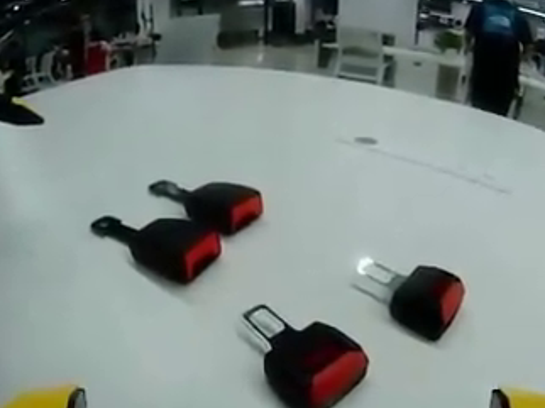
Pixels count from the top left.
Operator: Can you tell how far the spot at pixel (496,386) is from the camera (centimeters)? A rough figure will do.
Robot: 18 centimeters
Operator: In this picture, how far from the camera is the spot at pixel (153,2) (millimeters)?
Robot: 4875 millimeters
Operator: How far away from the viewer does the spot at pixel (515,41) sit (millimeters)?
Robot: 2152 millimeters
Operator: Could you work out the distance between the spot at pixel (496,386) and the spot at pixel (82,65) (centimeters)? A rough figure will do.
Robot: 437 centimeters
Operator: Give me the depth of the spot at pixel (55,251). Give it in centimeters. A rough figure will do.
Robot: 33 centimeters
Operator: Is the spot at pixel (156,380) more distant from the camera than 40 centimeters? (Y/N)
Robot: N
